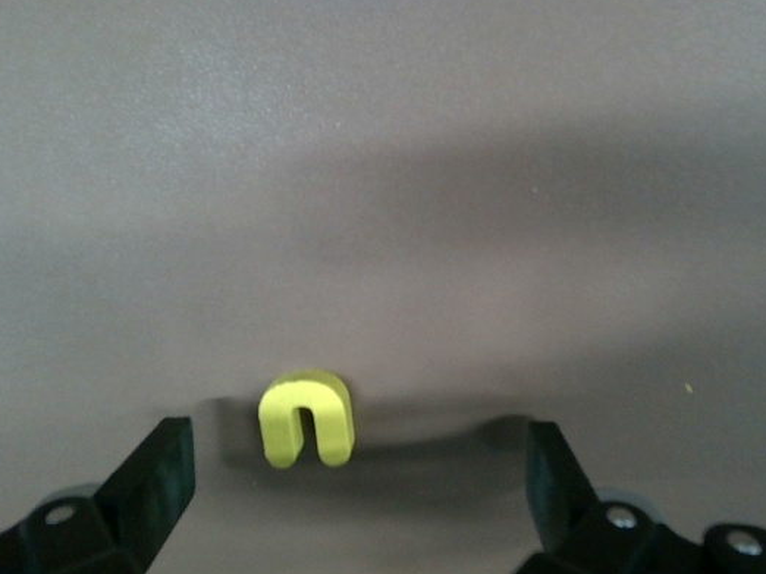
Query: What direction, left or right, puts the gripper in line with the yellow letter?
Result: left
